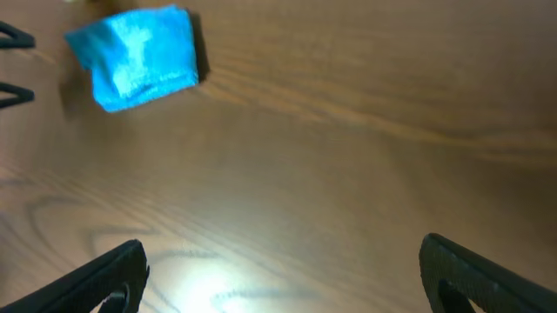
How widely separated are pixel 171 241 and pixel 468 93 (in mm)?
370

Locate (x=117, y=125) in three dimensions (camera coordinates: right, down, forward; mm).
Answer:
(-220, -42, 392)

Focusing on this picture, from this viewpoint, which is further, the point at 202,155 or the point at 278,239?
the point at 202,155

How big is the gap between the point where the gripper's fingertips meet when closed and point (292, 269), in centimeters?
21.6

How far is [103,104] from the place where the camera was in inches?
14.85

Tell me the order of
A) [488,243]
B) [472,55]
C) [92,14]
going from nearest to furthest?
[488,243] < [472,55] < [92,14]

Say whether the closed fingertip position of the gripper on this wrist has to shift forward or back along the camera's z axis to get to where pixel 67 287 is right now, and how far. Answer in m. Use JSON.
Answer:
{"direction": "back", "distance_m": 0.028}

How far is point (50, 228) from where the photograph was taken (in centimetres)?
37.4

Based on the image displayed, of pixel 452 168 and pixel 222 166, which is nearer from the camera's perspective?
pixel 452 168

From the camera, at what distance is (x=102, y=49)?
379 mm

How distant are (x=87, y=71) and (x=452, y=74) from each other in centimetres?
50.3

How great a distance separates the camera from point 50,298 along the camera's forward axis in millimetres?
62

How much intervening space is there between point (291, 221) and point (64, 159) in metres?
0.34

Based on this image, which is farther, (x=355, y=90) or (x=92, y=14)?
(x=92, y=14)

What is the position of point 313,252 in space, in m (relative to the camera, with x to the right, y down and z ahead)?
(0.039, 0.101, 0.292)

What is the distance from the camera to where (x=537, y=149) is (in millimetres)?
271

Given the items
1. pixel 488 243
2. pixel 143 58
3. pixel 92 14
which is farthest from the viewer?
pixel 92 14

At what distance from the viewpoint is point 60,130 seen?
0.41 m

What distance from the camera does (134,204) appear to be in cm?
35.4

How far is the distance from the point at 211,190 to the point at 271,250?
9.9 cm

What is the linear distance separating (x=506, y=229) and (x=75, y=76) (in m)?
0.59

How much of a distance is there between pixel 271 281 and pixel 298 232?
57 millimetres

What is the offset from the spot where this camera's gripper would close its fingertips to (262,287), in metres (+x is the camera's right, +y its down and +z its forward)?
(-0.014, 0.104, 0.200)

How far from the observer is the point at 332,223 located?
0.971 feet

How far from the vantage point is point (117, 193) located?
0.36m

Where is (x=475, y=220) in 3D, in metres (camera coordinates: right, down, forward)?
(0.191, 0.062, 0.267)

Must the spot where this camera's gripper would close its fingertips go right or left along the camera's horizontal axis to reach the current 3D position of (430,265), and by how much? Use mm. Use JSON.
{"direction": "right", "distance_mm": 46}
